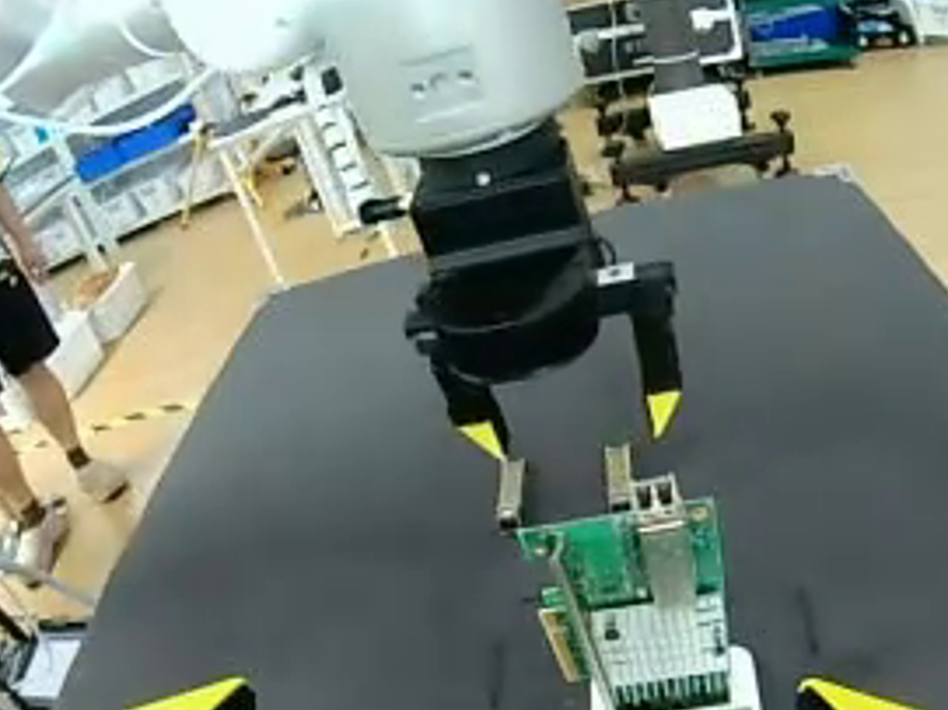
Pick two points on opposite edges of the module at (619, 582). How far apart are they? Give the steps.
Actual size ~ 6.2 cm
Endpoints: (545, 590), (723, 572)
Apparent size = sqrt((723 - 545)**2 + (590 - 572)**2) = 179 px
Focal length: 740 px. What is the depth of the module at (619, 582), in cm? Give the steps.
Depth = focal length * actual size / apparent size = 740 * 6.2 / 179 = 25.6 cm
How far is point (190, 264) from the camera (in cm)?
331.5
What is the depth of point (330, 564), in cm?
46.3
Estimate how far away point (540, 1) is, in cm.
24.0
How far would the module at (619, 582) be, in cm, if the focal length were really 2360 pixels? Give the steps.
Depth = focal length * actual size / apparent size = 2360 * 6.2 / 179 = 81.7 cm
